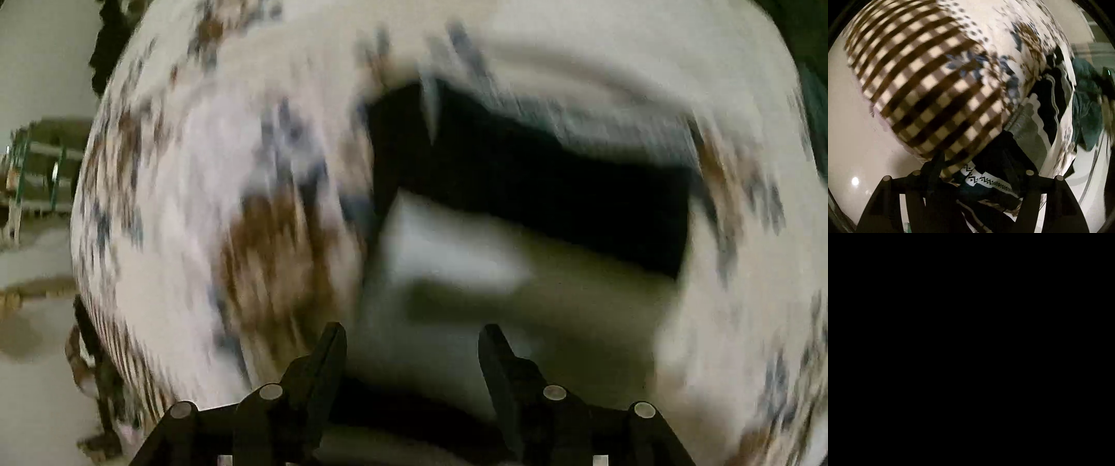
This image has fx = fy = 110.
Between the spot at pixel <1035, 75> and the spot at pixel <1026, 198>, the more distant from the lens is the spot at pixel <1035, 75>.
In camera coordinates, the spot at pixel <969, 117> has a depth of 16.2 centimeters.
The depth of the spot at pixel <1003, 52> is 17.4 centimeters.
